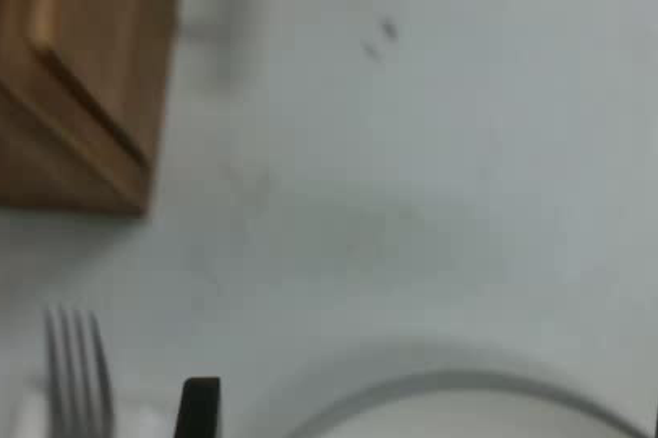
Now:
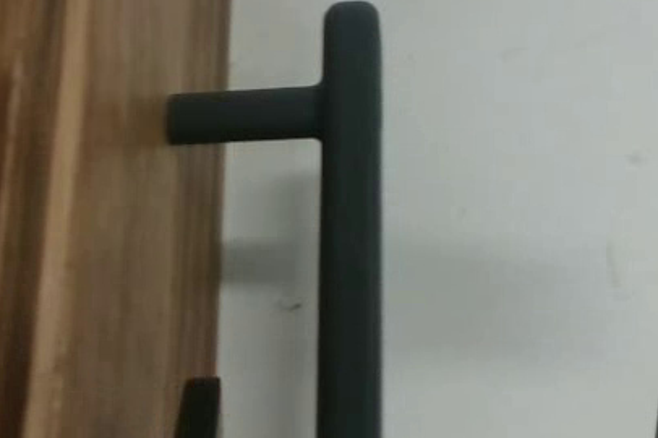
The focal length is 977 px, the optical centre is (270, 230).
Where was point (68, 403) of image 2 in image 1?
out of view
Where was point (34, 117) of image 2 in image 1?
out of view
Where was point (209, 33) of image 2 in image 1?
out of view
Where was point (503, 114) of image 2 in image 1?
out of view
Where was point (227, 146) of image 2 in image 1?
out of view
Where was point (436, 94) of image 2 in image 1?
out of view
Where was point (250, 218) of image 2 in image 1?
out of view
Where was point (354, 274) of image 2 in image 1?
out of view
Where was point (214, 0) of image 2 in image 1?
out of view
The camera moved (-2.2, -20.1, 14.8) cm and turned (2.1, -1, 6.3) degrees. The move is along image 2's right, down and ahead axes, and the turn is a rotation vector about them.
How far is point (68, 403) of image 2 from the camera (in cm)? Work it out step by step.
Same point in image 1: out of view, so can't triangulate
Estimated depth: about 19.2 cm
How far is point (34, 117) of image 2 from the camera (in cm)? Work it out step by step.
Same point in image 1: out of view, so can't triangulate
Estimated depth: about 19.3 cm
